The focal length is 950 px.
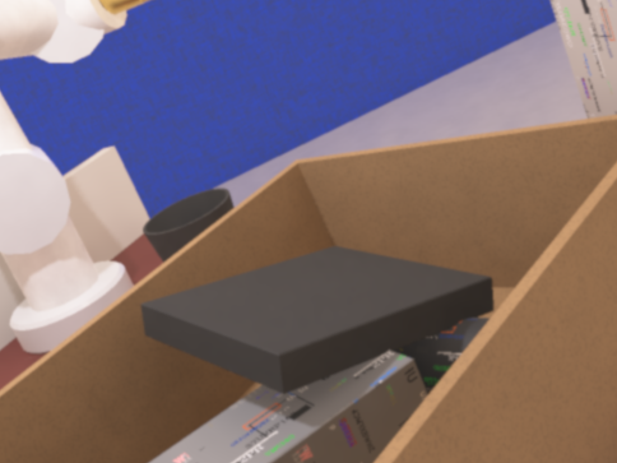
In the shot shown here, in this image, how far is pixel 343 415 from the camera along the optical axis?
49.0cm

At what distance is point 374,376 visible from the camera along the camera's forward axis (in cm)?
50.6

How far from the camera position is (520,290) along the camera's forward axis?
1.408 feet

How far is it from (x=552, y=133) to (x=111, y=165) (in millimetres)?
672

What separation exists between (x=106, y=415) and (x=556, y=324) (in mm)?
302

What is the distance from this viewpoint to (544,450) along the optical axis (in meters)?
0.430

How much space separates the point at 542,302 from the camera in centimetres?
43.5

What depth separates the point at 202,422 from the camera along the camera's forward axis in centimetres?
66.3

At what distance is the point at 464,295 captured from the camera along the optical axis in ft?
1.832

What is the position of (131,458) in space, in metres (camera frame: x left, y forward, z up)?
(0.116, 0.618, -0.149)

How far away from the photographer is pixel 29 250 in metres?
0.894

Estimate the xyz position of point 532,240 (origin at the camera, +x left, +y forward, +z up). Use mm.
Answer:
(-152, 653, -6)

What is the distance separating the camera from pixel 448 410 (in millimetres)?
377

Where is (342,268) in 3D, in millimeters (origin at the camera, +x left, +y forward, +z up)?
(-22, 622, -24)
